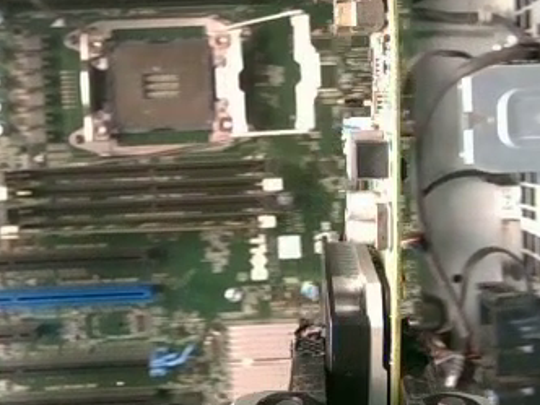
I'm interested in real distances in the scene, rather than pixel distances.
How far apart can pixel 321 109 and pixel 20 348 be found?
0.22 metres

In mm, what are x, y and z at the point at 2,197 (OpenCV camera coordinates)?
(-145, -3, 362)

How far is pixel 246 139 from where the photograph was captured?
364 mm

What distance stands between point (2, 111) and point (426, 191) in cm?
24.5

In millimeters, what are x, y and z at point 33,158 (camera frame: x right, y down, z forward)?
(-133, -25, 373)

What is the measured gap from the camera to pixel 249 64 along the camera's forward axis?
357mm

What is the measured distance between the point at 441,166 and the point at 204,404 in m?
0.20

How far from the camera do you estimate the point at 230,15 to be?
35.8 cm

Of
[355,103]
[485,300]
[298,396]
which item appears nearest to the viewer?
[298,396]

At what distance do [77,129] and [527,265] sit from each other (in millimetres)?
270

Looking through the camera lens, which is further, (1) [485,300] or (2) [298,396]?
(1) [485,300]

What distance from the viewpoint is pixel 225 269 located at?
37.4 centimetres

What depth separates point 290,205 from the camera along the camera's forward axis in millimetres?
367

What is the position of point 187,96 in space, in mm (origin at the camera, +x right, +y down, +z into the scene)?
(-46, -60, 364)

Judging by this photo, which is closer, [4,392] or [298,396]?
[298,396]

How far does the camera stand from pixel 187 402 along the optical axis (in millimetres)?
383

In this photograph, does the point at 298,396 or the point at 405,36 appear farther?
the point at 405,36

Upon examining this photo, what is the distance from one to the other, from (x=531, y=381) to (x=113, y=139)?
25.3 cm

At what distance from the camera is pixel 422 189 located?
363 millimetres

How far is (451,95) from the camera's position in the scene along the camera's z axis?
0.37 meters

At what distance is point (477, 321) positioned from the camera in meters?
0.35

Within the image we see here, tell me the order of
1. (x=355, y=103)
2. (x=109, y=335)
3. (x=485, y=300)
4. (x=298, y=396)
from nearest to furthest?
(x=298, y=396) < (x=485, y=300) < (x=355, y=103) < (x=109, y=335)

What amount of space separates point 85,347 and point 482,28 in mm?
298
